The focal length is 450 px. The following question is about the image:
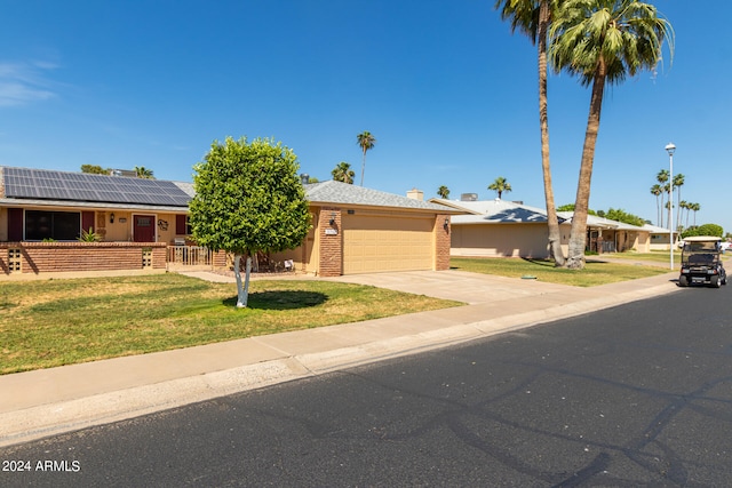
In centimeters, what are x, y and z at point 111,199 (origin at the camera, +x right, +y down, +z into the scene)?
(-1121, -197, 1994)

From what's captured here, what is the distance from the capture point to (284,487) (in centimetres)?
338

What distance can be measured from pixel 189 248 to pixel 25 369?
1483 centimetres

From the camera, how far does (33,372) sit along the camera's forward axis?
5.70 meters

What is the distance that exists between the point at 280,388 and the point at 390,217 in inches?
579

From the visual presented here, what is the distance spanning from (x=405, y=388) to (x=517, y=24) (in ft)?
89.7

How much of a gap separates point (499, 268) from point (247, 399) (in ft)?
69.9

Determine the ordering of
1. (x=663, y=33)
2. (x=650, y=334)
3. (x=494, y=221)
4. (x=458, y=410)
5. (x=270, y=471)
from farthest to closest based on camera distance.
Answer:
(x=494, y=221), (x=663, y=33), (x=650, y=334), (x=458, y=410), (x=270, y=471)

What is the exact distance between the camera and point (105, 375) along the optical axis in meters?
5.64

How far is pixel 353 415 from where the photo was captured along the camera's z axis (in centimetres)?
475

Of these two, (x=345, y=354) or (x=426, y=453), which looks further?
(x=345, y=354)

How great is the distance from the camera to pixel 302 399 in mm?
5230

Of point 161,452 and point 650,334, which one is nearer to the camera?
point 161,452

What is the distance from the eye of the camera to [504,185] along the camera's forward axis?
6944 cm

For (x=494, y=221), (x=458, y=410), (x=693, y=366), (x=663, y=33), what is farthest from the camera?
(x=494, y=221)

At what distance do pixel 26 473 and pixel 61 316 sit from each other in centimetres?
661

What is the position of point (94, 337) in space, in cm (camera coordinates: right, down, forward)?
(-447, 154, 745)

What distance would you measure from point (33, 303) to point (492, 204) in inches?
1469

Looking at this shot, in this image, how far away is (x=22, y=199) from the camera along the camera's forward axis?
17875 mm

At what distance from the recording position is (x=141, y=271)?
17438 mm

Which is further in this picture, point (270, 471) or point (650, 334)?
point (650, 334)

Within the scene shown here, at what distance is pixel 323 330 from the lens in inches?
331

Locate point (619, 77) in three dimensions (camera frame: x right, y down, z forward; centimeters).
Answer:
(1389, -916, 2481)
